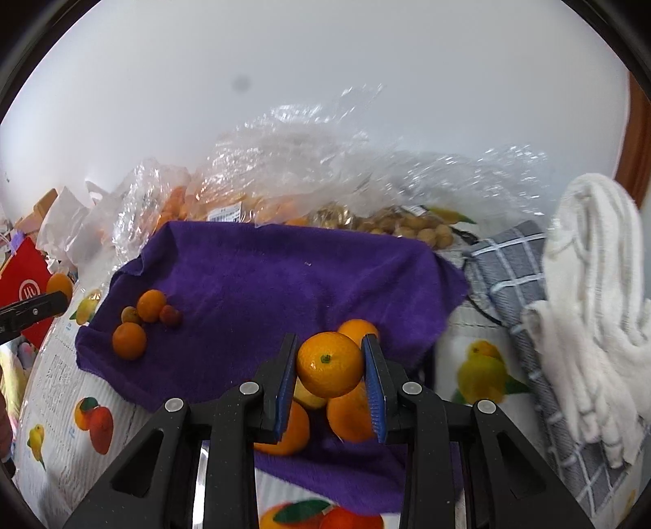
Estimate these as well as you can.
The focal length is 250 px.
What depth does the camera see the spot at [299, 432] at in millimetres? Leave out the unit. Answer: 128
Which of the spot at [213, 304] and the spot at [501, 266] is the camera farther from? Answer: spot at [213, 304]
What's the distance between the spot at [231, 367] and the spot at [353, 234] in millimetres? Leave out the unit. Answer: 163
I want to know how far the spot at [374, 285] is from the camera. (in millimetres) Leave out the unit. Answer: 221
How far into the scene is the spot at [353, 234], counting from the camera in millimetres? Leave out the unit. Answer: 239
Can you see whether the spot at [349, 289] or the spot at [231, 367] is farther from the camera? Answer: spot at [349, 289]
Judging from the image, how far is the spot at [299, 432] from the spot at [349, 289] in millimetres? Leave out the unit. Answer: 133
